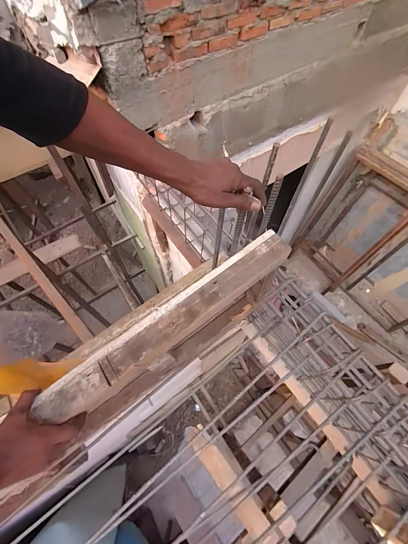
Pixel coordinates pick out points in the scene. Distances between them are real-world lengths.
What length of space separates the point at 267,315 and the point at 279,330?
82 millimetres

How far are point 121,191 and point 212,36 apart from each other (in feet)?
4.213

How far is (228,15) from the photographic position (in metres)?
0.993

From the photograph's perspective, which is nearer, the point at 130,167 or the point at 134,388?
the point at 130,167

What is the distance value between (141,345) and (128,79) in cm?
105.9

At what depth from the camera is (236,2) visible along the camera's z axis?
0.959 meters

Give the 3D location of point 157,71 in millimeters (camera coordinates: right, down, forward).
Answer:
(-201, -869, 1013)

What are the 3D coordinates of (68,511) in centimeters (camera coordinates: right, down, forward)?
(-90.8, 156.6, 195.6)

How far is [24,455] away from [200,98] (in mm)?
1443

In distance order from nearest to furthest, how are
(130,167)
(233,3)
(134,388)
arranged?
(130,167), (134,388), (233,3)

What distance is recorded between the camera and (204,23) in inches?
38.37

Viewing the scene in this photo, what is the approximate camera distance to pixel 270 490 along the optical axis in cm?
96.2

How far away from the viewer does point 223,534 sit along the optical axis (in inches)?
77.16

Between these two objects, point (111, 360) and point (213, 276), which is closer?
point (111, 360)

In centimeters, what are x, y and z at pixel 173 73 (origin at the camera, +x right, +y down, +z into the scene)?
(-13.6, -89.1, 105.3)

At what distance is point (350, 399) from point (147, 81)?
54.86 inches

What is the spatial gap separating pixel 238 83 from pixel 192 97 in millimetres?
289

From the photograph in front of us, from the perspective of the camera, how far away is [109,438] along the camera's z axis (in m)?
2.011

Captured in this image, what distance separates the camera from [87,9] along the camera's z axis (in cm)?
73.9

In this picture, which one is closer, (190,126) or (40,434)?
(40,434)

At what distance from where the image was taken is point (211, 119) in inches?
54.14

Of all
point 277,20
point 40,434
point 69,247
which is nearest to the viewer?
point 40,434

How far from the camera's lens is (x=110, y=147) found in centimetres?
29.8
